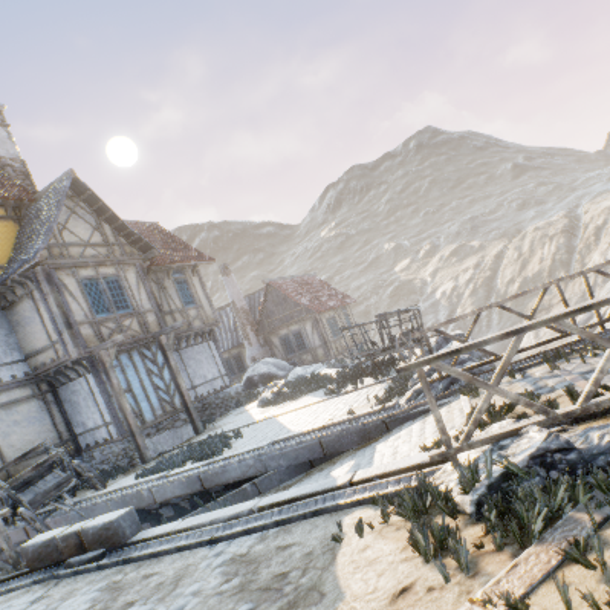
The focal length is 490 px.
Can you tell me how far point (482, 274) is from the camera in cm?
6133

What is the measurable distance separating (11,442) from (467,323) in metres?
46.6

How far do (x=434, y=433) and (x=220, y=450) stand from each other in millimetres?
6751

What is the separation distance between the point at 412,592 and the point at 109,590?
4.34 meters

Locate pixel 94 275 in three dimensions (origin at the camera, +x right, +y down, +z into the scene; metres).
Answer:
(-7.09, -0.88, 17.66)

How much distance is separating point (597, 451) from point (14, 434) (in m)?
16.7

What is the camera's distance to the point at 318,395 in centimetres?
1622

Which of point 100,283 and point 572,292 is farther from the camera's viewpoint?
point 572,292

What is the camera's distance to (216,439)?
1414 cm

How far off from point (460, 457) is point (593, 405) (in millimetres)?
1448

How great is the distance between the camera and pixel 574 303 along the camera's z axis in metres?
45.1

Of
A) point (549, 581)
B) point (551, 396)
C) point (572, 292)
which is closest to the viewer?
point (549, 581)

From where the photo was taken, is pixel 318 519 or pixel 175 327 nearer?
pixel 318 519

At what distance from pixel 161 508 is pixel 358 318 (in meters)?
58.3

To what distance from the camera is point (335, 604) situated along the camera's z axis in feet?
11.9

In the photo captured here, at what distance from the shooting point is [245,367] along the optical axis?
33427mm

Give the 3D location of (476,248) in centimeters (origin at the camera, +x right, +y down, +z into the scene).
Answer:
(2564, -819, 7164)

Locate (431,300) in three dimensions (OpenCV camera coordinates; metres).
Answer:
(16.67, -0.40, 62.65)

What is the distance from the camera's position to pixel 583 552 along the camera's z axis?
9.23 ft

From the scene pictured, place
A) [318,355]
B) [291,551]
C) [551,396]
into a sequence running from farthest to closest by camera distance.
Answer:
1. [318,355]
2. [551,396]
3. [291,551]

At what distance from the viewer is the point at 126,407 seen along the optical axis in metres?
16.3

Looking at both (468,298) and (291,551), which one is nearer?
(291,551)

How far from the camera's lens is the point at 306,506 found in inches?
234
